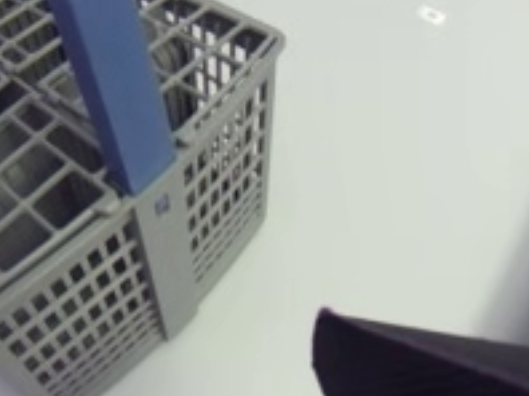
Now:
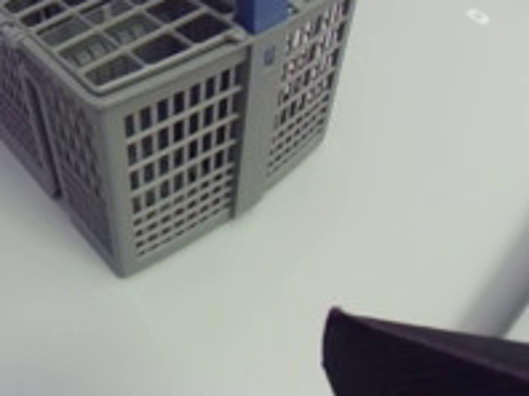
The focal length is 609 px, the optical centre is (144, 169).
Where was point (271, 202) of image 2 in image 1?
[210, 306]
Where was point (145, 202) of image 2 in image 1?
[54, 370]
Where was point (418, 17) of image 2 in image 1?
[367, 30]
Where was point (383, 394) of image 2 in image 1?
on the gripper
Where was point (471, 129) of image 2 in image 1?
[439, 170]
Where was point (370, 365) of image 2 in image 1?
on the gripper
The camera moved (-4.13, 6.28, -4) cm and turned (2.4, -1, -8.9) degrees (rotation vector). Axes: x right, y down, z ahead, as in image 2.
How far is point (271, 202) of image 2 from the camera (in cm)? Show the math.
Same point in image 1: (210, 306)
Lens distortion: small
Without the rotation = (210, 306) rotated by (-2.4, 1, 8.9) degrees = (197, 343)
Parallax in y = 343 − 202 = 141 px
Pixels from centre = 343 − 169 = 174 px
Depth = (focal length × move down − pixels from centre × move ahead) ÷ parallax = (609 × 6.28 − 174 × (-4)) ÷ 141 = (3824.52 − (-696)) ÷ 141 = 4520.52 ÷ 141 = 32.1 cm
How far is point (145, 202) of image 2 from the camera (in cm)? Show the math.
Same point in image 1: (54, 370)
Lens distortion: too large to triangulate
Depth ≈ 24.9 cm
